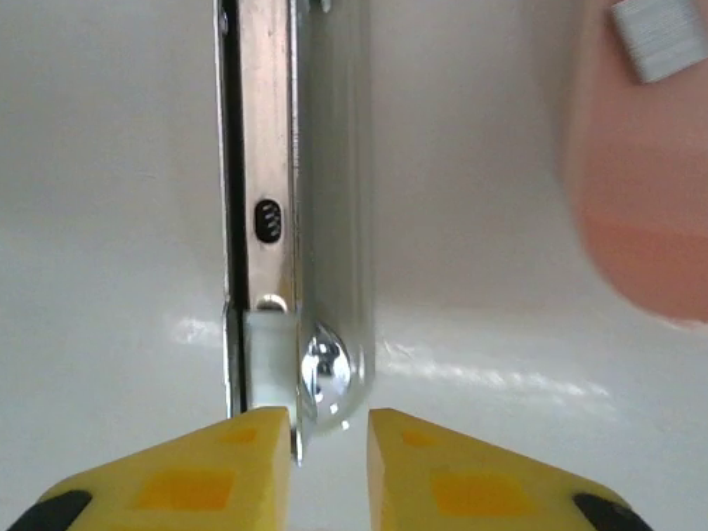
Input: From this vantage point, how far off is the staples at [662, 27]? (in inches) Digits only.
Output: 4.3
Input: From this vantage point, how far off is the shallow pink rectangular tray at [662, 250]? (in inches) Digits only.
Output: 4.9
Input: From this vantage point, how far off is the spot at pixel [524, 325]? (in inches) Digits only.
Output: 5.3
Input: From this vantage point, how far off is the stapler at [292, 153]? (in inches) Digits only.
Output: 4.2
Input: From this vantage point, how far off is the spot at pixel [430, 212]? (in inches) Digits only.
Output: 5.1
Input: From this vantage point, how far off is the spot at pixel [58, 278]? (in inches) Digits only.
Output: 5.9
